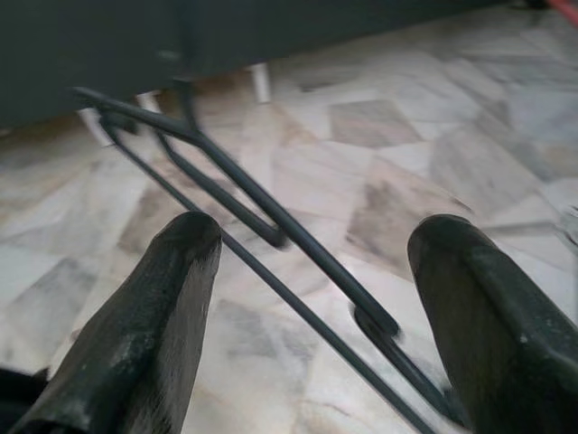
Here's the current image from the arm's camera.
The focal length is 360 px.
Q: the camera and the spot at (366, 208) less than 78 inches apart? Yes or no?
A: Yes
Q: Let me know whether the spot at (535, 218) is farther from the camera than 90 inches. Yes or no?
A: No
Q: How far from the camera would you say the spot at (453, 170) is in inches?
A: 41.5
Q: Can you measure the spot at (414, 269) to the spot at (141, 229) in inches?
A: 40.3
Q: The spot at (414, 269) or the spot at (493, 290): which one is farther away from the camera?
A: spot at (414, 269)
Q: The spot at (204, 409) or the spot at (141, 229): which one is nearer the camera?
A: spot at (204, 409)
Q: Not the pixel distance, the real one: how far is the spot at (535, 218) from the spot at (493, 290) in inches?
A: 41.9
